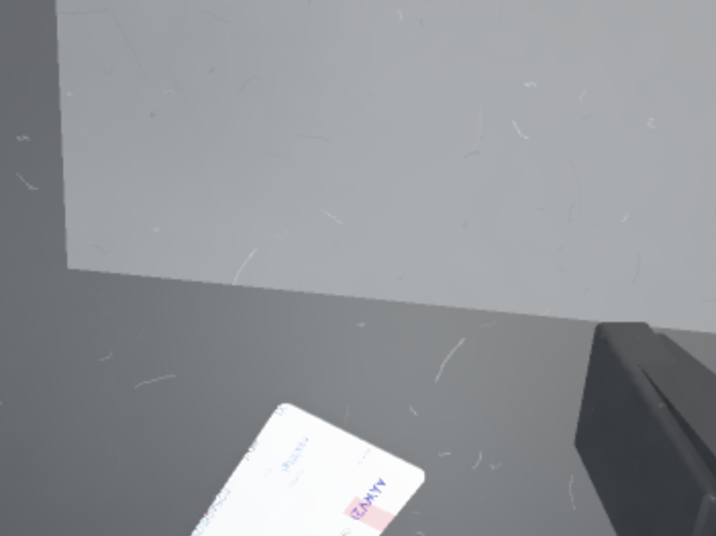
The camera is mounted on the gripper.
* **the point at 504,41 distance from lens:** 7.8 inches.
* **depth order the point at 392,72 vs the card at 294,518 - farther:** The card at 294,518.
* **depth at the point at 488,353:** 9.4 inches.
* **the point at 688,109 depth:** 8.1 inches.
